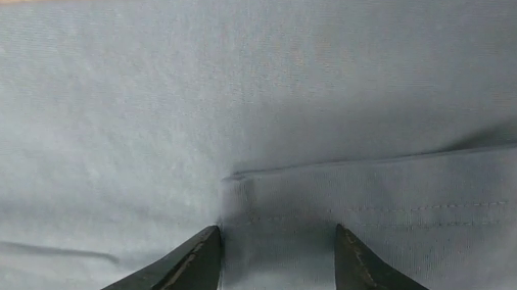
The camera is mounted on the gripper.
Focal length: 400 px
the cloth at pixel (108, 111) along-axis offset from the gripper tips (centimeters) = 2.8
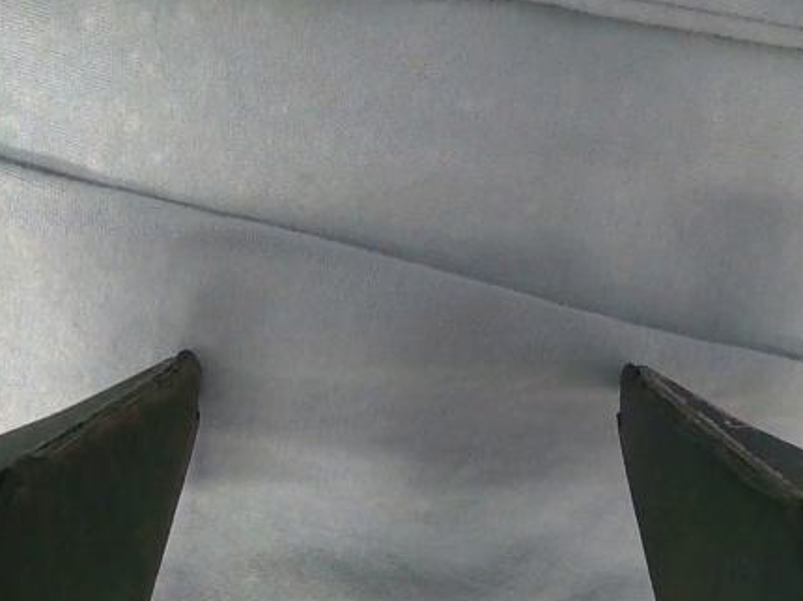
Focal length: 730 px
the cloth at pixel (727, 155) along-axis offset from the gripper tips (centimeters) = 3.4
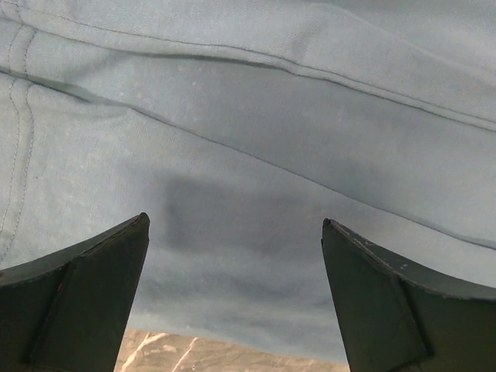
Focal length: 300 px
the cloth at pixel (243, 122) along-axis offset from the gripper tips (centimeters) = 5.1
